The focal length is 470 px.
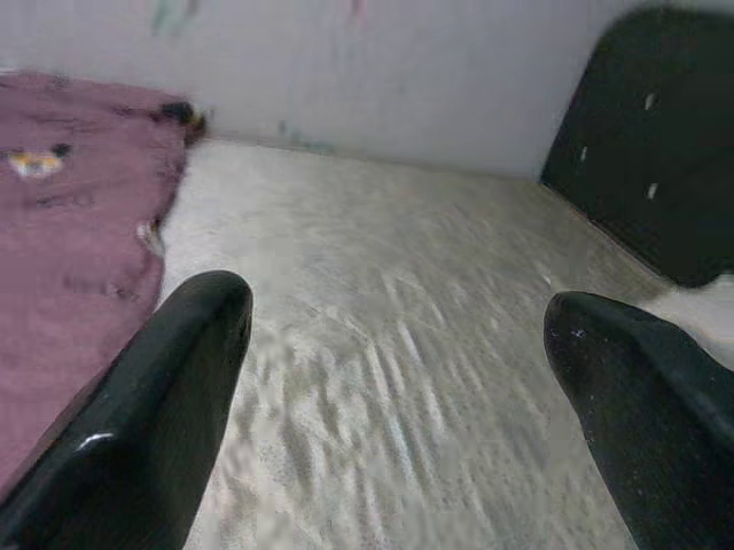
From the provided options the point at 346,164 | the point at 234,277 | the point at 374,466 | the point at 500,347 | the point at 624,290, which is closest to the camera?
the point at 234,277

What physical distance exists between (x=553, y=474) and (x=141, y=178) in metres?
0.849

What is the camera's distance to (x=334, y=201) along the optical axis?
1.080m

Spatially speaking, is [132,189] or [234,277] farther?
[132,189]

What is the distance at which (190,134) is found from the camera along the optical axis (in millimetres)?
1149

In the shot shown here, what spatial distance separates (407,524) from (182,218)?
2.177 ft

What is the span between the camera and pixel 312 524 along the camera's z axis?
0.453m

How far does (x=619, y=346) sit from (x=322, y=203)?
101.0 cm

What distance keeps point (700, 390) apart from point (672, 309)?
2.871 ft

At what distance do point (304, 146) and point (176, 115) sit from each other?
35.4cm

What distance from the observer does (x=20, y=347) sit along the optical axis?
0.523 metres

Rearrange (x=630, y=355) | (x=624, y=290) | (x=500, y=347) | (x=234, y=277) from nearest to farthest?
1. (x=630, y=355)
2. (x=234, y=277)
3. (x=500, y=347)
4. (x=624, y=290)

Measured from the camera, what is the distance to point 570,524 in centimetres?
51.2

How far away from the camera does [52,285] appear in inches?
24.21

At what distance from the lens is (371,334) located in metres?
0.711

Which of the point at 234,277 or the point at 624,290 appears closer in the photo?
the point at 234,277

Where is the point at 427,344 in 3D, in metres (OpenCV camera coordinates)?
(0.089, 0.109, 0.722)

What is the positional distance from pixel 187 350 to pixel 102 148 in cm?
104.9

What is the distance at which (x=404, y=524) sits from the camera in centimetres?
47.2

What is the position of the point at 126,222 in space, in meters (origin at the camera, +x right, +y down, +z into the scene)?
(-0.396, -0.084, 0.763)

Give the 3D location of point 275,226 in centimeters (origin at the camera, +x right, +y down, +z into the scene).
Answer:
(-18.4, -9.4, 92.2)

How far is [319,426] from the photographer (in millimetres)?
549

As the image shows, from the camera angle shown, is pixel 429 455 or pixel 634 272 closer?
pixel 429 455
